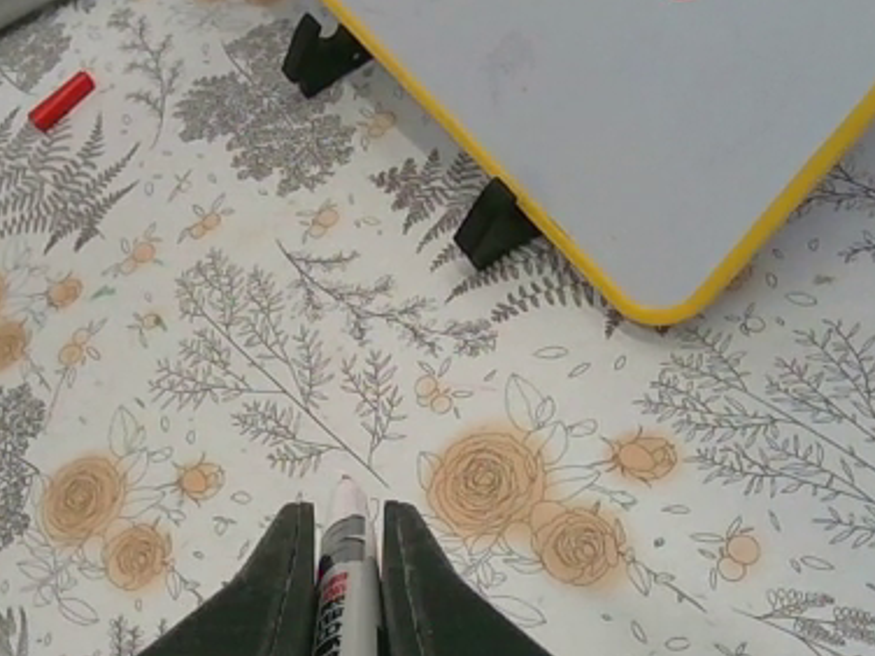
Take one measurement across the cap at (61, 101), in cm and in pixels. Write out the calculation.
Real size ~ 4.3 cm
Edges: (33, 126), (91, 76)
Size in the image = sqrt((91 - 33)**2 + (126 - 76)**2) = 77 px
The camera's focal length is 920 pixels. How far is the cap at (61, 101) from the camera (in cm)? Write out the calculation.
Distance from the camera = focal length * real size / size in the image = 920 * 4.3 / 77 = 51.4 cm
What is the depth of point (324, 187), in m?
0.426
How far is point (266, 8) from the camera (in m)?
0.505
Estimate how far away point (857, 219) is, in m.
0.336
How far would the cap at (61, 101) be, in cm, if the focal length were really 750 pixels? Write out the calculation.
Distance from the camera = focal length * real size / size in the image = 750 * 4.3 / 77 = 41.9 cm
